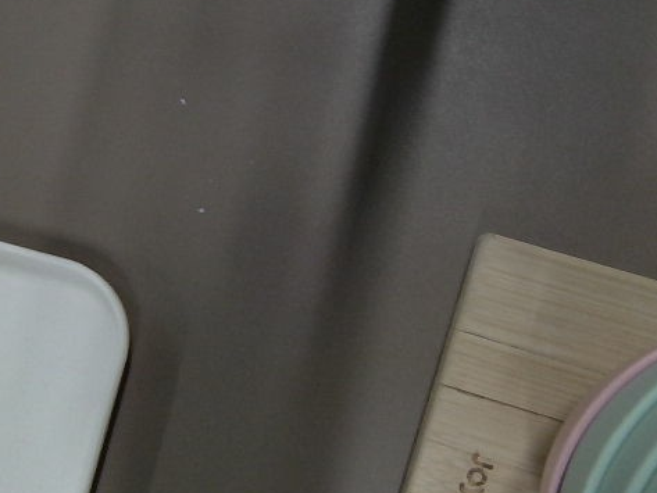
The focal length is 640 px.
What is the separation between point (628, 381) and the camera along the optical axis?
0.19m

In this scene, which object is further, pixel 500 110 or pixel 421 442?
pixel 500 110

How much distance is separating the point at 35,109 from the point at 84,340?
0.11 meters

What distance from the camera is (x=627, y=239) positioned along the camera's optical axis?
27.1cm

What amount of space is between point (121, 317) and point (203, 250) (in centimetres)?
4.5

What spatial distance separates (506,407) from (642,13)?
17.6 centimetres

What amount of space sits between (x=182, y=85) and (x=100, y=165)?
0.168ft

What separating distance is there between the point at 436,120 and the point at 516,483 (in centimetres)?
15.2

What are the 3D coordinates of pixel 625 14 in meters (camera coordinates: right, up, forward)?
(0.126, 0.099, 0.279)

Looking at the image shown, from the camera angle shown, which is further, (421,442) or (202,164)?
(202,164)

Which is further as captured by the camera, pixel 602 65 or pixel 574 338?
pixel 602 65

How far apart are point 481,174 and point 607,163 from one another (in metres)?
0.05

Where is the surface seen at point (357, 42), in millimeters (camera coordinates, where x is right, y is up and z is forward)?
(13, 89, 284)

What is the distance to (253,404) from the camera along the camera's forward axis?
0.27 metres

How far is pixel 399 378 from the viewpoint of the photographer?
27.1 cm

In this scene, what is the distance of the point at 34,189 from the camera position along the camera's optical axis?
28.6cm

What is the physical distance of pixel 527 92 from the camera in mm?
278

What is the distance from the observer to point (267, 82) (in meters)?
0.28

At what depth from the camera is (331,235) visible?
27.8 cm

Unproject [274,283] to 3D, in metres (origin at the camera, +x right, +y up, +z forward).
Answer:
(-0.024, -0.016, 0.277)

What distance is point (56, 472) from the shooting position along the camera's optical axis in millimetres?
274
